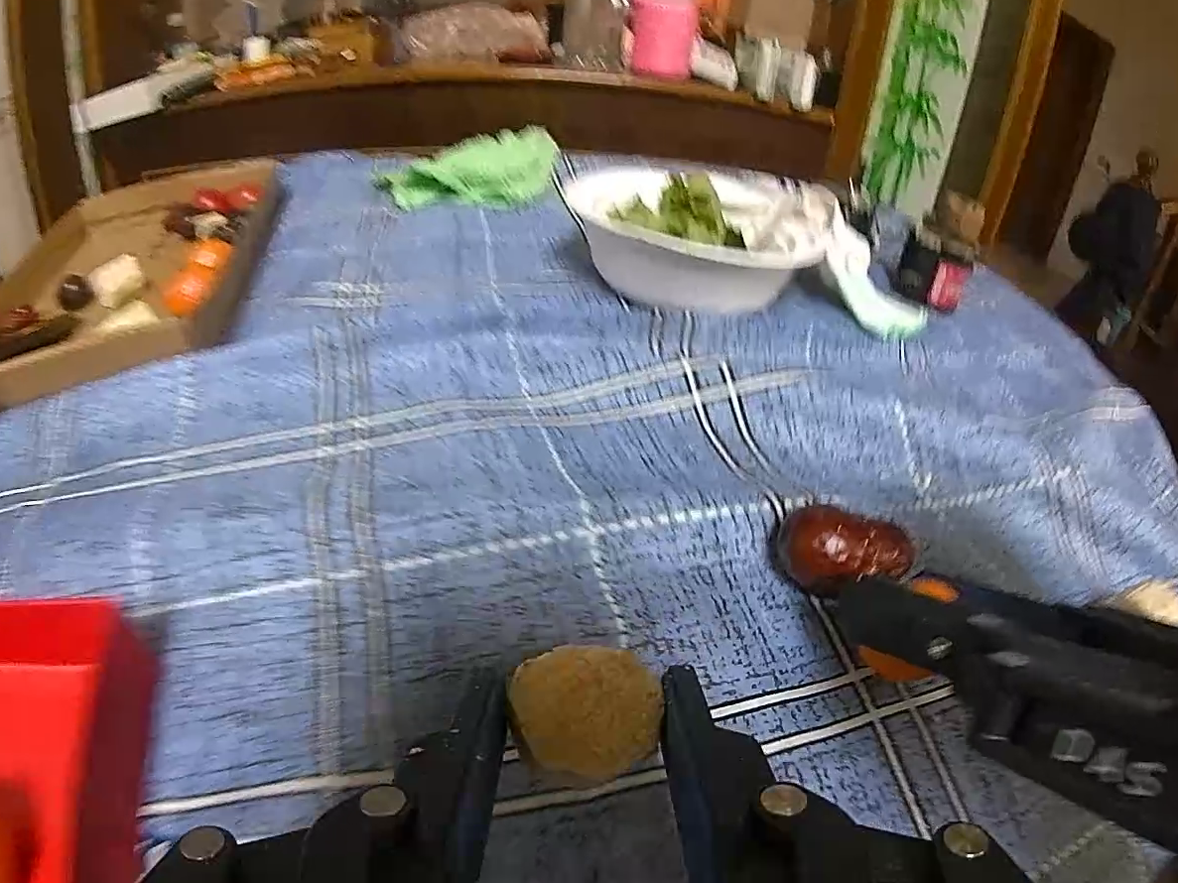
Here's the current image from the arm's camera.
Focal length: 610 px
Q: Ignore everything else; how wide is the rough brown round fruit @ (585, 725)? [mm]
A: 28 mm
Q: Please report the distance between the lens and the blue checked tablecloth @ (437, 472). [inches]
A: 8.5 in
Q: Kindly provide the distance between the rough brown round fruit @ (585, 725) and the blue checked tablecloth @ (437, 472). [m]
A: 0.134 m
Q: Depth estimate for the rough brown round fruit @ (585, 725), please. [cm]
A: 10.5 cm
